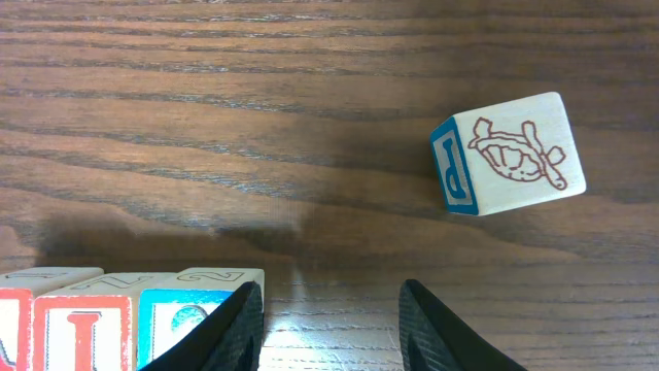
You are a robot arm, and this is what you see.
<question>teleop check: sideways distance from claw to the red-marked block at (26, 283)?
A: left: 9 cm
B: right: 9 cm</question>
<answer>A</answer>
